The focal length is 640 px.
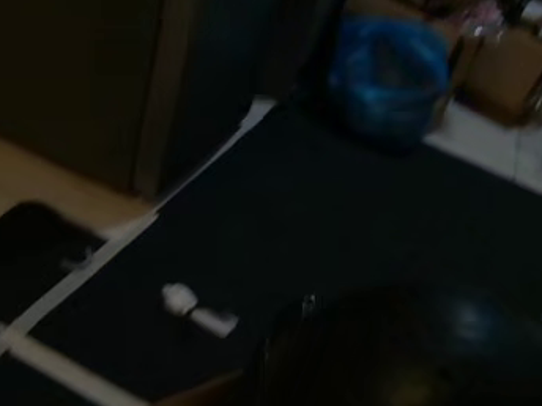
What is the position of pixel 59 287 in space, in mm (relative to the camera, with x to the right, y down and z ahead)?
(-331, 131, 1008)

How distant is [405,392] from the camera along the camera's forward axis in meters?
0.095

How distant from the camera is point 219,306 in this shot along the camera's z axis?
1062 millimetres

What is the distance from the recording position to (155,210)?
1217 millimetres

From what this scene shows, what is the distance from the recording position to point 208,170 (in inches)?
53.79

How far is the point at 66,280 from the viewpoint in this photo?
1020 millimetres

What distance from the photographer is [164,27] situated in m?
1.015

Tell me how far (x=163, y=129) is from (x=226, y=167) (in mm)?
294

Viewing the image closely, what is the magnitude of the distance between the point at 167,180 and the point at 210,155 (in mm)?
202

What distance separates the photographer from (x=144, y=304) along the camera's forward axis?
1.022 metres

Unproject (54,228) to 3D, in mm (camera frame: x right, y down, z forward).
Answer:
(-372, 43, 1106)

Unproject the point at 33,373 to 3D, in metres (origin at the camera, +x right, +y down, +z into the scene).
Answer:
(-0.322, 0.232, 0.878)

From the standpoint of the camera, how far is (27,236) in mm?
1076

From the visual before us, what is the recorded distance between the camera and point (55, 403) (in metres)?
0.850
